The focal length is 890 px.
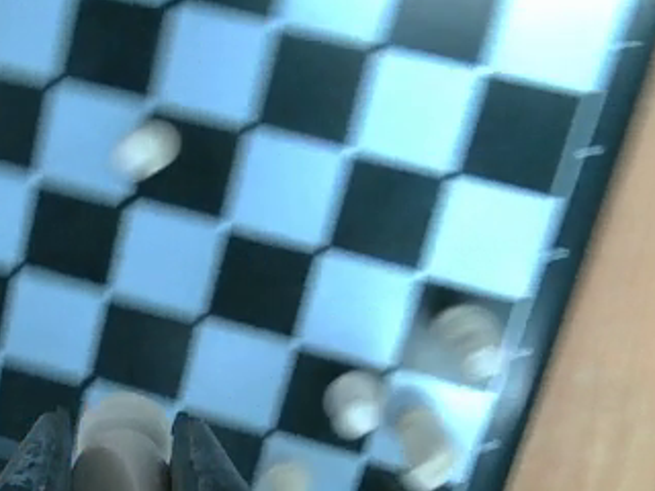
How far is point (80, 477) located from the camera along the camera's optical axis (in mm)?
130

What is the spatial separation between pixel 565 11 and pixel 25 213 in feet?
0.574

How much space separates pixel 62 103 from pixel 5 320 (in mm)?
76

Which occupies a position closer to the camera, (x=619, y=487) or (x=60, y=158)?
(x=60, y=158)

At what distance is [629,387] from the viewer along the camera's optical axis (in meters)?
0.312

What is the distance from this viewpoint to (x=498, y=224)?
0.288m

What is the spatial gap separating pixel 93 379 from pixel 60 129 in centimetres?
8.4

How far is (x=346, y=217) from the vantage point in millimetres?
287

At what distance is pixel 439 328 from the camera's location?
290 mm

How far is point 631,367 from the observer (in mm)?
311

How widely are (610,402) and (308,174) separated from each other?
12.6 cm

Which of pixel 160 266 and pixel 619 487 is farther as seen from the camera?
pixel 619 487

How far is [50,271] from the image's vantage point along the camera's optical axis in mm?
286

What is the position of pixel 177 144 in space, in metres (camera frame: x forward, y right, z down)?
(0.283, -0.048, -0.032)

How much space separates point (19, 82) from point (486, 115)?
0.145m

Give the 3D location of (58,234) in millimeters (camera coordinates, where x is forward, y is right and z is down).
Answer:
(285, -89, -4)

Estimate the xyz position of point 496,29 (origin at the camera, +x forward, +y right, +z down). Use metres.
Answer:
(0.282, 0.047, -0.062)

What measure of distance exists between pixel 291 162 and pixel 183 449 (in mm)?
172

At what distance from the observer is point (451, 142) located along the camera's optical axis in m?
0.285

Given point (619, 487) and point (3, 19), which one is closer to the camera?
point (3, 19)

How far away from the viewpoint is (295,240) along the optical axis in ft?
0.942
